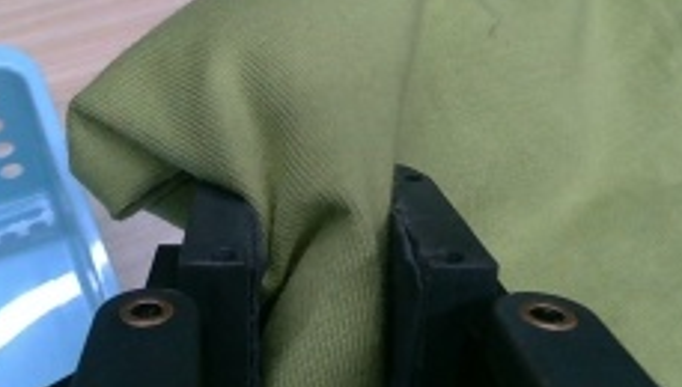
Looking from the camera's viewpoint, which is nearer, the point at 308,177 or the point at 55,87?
the point at 308,177

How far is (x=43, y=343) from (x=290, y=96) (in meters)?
0.207

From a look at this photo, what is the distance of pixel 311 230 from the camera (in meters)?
0.088

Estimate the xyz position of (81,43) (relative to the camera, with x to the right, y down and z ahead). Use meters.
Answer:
(-0.134, -0.078, 0.318)

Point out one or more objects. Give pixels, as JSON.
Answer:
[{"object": "fabric", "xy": [546, 150]}]

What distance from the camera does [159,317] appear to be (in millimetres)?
69

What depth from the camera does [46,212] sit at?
269 mm

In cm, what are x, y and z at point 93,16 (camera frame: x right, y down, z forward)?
(-13.1, -9.4, 32.8)

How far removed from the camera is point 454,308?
0.078 metres

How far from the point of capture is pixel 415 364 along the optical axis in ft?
0.263

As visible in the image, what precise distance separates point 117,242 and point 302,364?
0.699 ft

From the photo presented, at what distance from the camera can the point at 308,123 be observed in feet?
0.284

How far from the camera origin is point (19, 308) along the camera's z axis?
24.9 cm

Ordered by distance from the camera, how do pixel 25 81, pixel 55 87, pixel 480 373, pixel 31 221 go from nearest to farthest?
1. pixel 480 373
2. pixel 25 81
3. pixel 31 221
4. pixel 55 87

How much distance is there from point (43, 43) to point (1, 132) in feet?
0.328

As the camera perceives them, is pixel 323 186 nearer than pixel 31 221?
Yes

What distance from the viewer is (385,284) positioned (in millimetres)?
87

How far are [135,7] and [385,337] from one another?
0.986 ft
